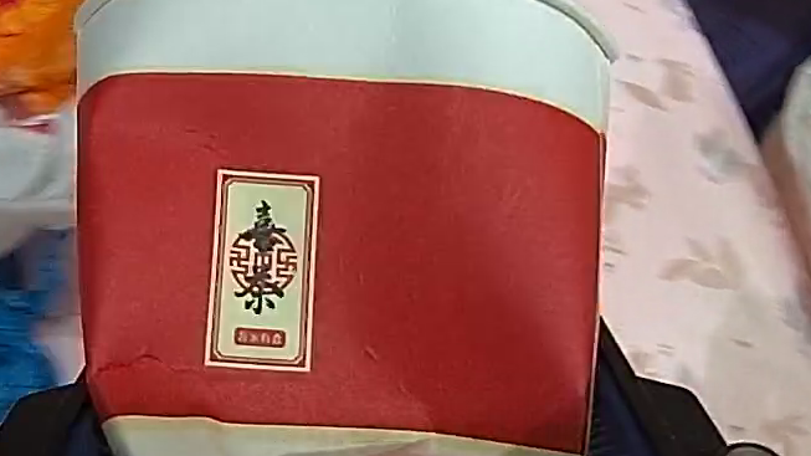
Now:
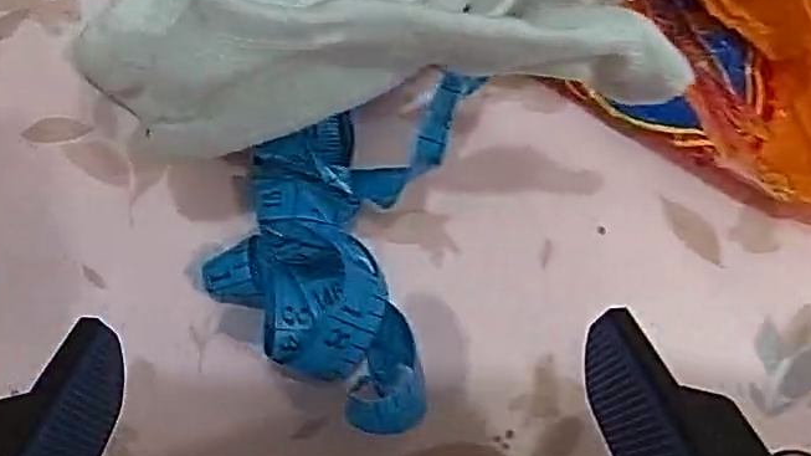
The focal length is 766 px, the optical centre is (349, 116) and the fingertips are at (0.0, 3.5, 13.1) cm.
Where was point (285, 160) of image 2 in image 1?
out of view
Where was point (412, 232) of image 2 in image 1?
[72, 328]
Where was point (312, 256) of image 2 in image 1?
out of view
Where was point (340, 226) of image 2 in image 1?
[19, 330]
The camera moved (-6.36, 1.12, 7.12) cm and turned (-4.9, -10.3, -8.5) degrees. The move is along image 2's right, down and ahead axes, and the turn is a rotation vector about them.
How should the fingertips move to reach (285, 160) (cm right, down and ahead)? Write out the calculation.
Match in image 1: out of view, so can't triangulate
Estimated depth ≈ 15.6 cm
Right of the camera = (x - centre x) × depth / focal length = (285 - 349) × 15.6 / 766 = -1.3 cm
Down from the camera = (y - centre y) × depth / focal length = (160 - 116) × 15.6 / 766 = 0.9 cm
From the fingertips = (right, down, depth) - fingertips = (-1.3, 0.9, 15.6) - (0.0, 3.5, 13.1) = (-1.3, -2.6, 2.5) cm
Between the fingers? no
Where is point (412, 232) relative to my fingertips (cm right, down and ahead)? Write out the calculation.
Match in image 1: (72, 328)
Lens distortion: too large to triangulate
Estimated depth ≈ 16.3 cm
Right of the camera = (x - centre x) × depth / focal length = (412 - 349) × 16.3 / 766 = 1.3 cm
Down from the camera = (y - centre y) × depth / focal length = (232 - 116) × 16.3 / 766 = 2.5 cm
From the fingertips = (right, down, depth) - fingertips = (1.3, 2.5, 16.3) - (0.0, 3.5, 13.1) = (1.3, -1.0, 3.2) cm
Between the fingers? no
